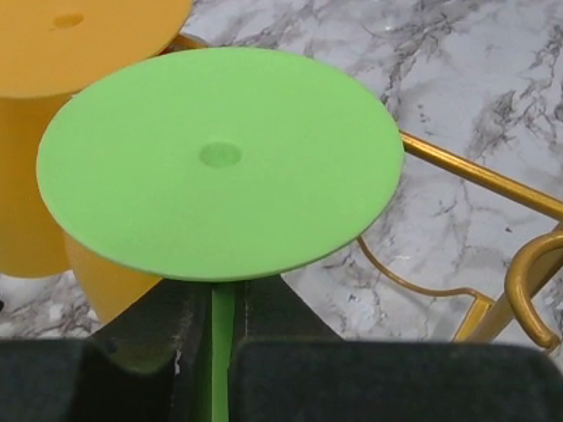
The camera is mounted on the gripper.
<question>What distance is the point at (x=114, y=107) from the camera at? Tell me briefly.</question>
<answer>Approximately 0.120 metres.</answer>
<question>Compare the point at (x=82, y=204) with the point at (x=21, y=314): which one is closer to the camera? Answer in a sentence.</question>
<answer>The point at (x=82, y=204) is nearer the lens.</answer>
<question>The point at (x=295, y=251): more than 0.041 metres from the lens or not? (Y/N)</question>
<answer>Y</answer>
<question>Find the depth of the point at (x=52, y=52). Answer in a sentence.</question>
<answer>It's about 0.144 metres away.</answer>
<question>Along the viewing direction, how far away is the point at (x=545, y=93)? Answer in a sentence.</question>
<answer>I'd estimate 0.574 metres.</answer>
<question>Determine the distance from the point at (x=114, y=107) to the point at (x=52, y=52). Tell me briefly.</question>
<answer>Roughly 0.039 metres.</answer>
<question>What depth would a depth sensor at the camera report for the point at (x=30, y=335)? Tell me briefly.</question>
<answer>Close to 0.455 metres.</answer>
<question>Length of the straight line joining the point at (x=82, y=204) and the point at (x=21, y=314)? Tell me briefly.</question>
<answer>0.418 metres or so.</answer>
